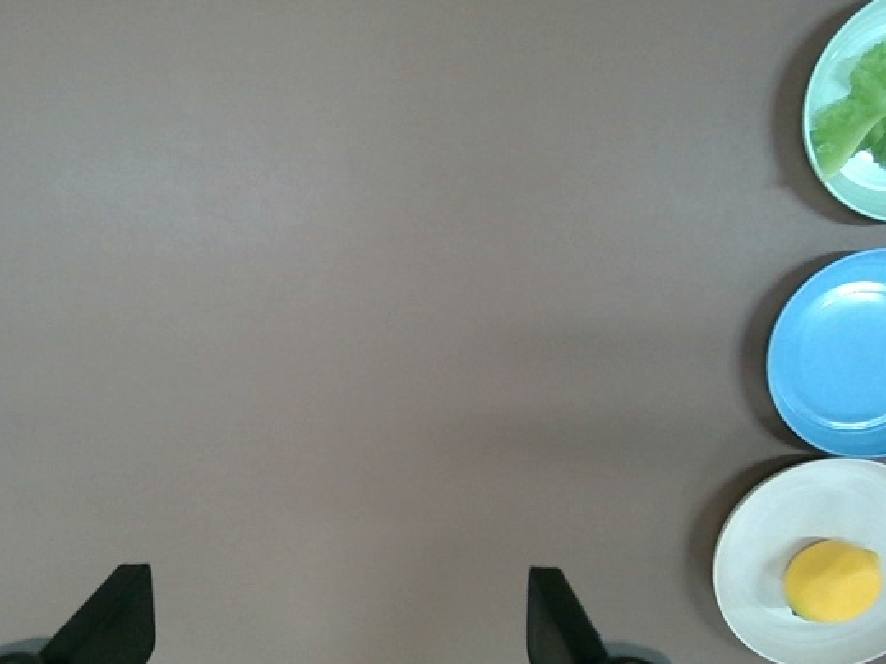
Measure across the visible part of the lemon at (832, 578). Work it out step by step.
Actual size ≈ 7.7 cm
Endpoints: (832, 539), (832, 622)
Apparent size = 622 − 539 = 83 px
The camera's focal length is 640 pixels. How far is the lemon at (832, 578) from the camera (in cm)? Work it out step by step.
Depth = focal length × actual size ÷ apparent size = 640 × 7.7 ÷ 83 = 59.4 cm
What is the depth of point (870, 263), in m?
0.58
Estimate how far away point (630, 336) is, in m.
0.61
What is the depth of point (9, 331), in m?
0.63
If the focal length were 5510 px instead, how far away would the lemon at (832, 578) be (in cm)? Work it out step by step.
Depth = focal length × actual size ÷ apparent size = 5510 × 7.7 ÷ 83 = 511.2 cm
